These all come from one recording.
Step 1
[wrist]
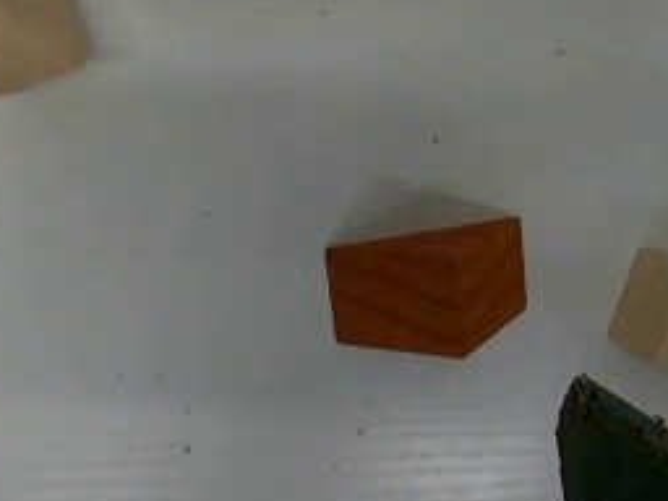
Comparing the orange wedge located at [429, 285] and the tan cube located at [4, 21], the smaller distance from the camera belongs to the tan cube.
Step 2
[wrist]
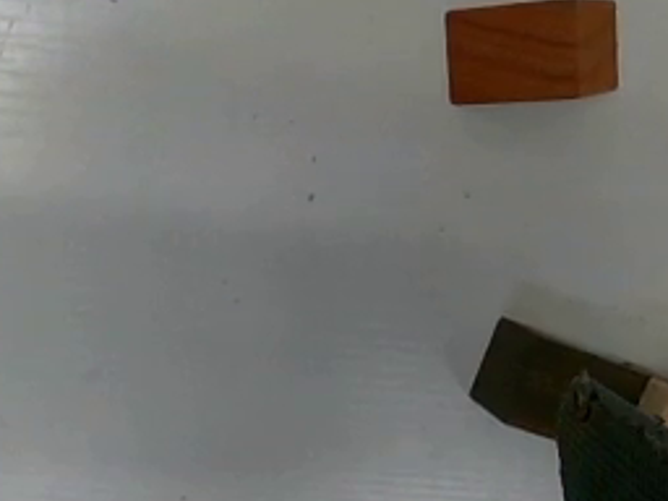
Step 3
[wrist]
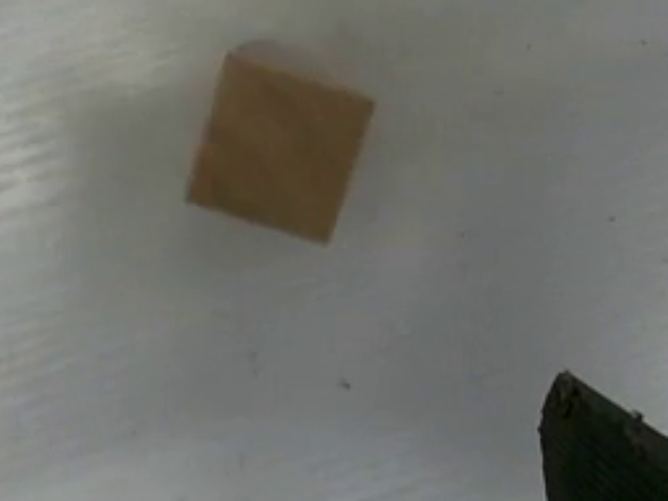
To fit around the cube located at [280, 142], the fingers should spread 2.9 cm.
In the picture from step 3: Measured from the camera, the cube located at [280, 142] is 19.2 cm away.
